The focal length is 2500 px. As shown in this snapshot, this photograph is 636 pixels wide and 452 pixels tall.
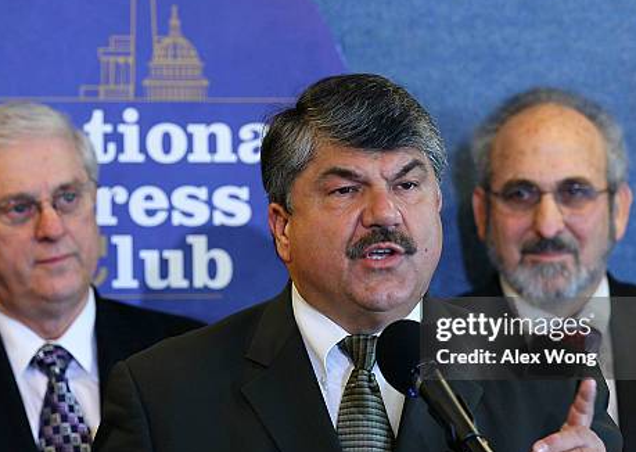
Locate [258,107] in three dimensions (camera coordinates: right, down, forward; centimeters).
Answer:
(-16, -33, 685)

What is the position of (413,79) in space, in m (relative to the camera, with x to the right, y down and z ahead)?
(0.27, -0.41, 6.95)

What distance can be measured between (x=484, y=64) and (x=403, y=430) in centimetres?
288

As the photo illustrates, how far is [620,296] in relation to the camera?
6850 millimetres

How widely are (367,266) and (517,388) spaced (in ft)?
1.18

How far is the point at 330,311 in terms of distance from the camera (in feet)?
15.0

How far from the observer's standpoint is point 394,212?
4.38 m

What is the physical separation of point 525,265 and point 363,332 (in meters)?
2.21

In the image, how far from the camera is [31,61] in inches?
266

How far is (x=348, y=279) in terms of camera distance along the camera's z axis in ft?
14.6

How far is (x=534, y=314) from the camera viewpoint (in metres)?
6.70

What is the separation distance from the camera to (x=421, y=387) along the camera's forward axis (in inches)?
142

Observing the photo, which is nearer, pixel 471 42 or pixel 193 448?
pixel 193 448

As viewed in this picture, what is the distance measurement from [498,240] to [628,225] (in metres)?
0.46

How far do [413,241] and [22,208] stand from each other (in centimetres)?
218

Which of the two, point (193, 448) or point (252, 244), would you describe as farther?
point (252, 244)

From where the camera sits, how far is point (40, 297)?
6.38 metres

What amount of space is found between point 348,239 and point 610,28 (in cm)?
271

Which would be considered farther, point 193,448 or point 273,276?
point 273,276

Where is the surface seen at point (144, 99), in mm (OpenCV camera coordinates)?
(-471, -345, 6788)

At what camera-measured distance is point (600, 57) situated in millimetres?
6995
